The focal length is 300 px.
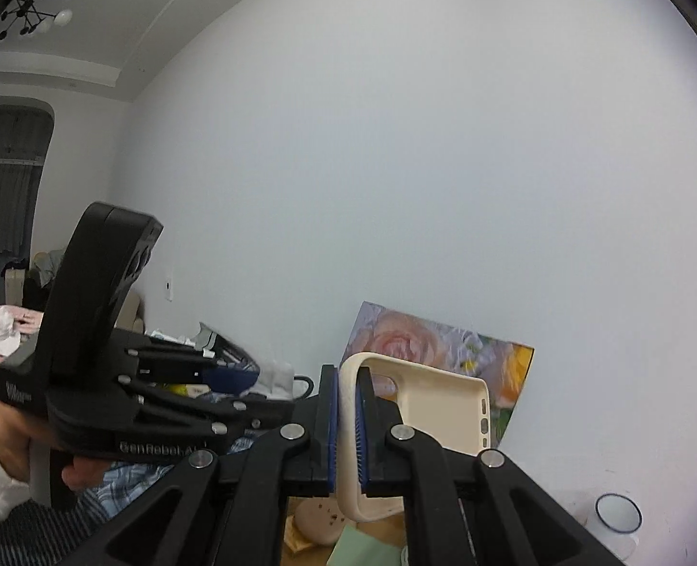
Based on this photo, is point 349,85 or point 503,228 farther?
point 349,85

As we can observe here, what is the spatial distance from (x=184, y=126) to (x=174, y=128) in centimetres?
13.2

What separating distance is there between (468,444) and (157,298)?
4.160 ft

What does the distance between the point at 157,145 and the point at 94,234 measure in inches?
66.22

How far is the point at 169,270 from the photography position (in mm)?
1001

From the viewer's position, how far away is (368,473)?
0.217 ft

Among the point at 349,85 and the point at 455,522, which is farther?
the point at 349,85

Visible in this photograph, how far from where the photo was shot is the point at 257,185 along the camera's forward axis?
2.419 feet

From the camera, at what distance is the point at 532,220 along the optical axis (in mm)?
401

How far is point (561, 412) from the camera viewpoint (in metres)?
0.352

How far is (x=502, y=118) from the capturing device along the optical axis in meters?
0.423

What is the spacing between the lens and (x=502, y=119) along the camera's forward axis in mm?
422

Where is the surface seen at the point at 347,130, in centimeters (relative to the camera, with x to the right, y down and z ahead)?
(0.0, -33.9, 59.4)

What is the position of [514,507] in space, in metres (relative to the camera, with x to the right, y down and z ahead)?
(0.039, 0.051, 0.045)

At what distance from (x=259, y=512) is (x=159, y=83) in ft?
8.522

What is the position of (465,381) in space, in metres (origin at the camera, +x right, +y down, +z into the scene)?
(0.083, 0.068, 0.187)

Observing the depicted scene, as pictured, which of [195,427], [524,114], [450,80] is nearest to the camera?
[195,427]

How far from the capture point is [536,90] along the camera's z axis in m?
0.381

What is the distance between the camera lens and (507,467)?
0.193ft

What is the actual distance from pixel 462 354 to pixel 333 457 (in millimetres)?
379

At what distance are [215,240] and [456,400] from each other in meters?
0.832

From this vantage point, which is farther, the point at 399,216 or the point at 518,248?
the point at 399,216

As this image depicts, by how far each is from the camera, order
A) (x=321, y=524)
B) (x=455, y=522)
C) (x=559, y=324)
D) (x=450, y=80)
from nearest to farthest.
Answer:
(x=455, y=522) < (x=321, y=524) < (x=559, y=324) < (x=450, y=80)
